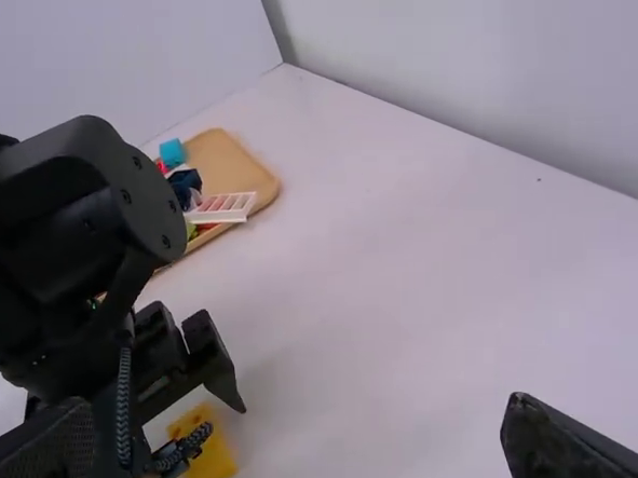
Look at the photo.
> how far the yellow block at (214, 466) from gripper fingers
Roughly is fine.
Roughly 0.23 m
